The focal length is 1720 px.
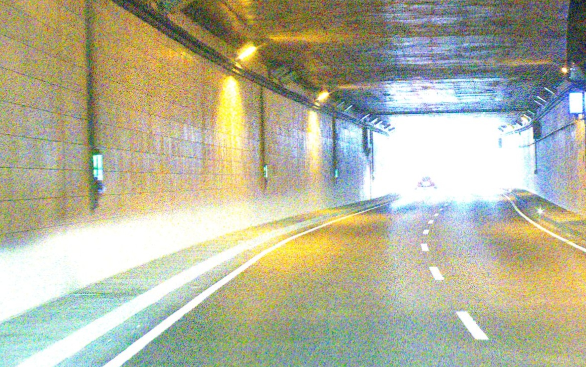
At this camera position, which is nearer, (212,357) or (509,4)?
(212,357)

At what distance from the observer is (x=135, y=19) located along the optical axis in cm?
2388

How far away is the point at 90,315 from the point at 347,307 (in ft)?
13.4

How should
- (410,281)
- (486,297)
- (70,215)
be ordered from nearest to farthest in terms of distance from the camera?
(70,215), (486,297), (410,281)

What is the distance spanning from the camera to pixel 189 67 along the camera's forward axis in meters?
29.6

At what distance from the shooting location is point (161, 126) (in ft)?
85.6

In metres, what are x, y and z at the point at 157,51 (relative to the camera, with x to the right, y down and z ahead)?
(-2.03, -1.95, 25.73)

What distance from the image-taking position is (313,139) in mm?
56671

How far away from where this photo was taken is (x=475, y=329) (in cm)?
1638

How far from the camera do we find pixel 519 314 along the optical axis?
1835cm

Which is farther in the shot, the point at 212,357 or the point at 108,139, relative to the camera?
the point at 108,139

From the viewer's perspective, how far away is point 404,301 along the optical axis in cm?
2015

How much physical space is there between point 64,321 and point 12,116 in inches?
74.9

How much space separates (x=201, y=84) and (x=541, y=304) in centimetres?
1296

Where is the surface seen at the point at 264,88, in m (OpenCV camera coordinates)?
(-0.72, -2.37, 43.30)

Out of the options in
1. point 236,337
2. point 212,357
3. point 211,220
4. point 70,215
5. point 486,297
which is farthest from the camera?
point 211,220

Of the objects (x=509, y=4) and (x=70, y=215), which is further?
(x=509, y=4)

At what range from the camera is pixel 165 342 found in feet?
49.8

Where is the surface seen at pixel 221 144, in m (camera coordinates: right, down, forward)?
(-1.44, -0.78, 34.37)

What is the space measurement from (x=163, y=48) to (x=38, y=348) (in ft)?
45.0

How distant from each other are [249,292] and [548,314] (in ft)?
14.3

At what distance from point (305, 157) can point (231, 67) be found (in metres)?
17.4

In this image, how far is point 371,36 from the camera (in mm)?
40099
